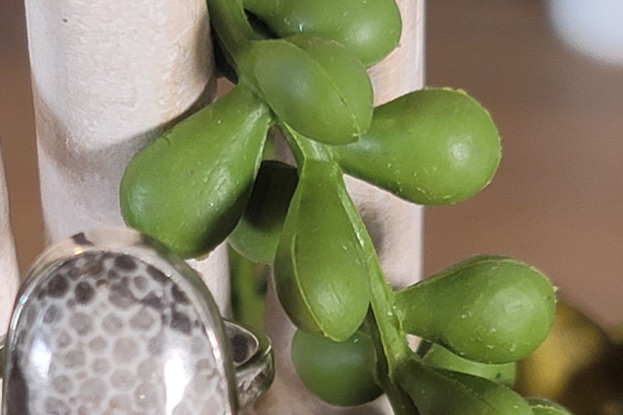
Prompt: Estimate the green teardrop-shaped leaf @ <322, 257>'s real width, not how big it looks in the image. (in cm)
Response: 0.6 cm

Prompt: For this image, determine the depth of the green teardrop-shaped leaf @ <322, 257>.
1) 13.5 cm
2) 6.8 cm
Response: 1

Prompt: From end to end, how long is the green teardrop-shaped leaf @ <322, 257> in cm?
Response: 1.3 cm

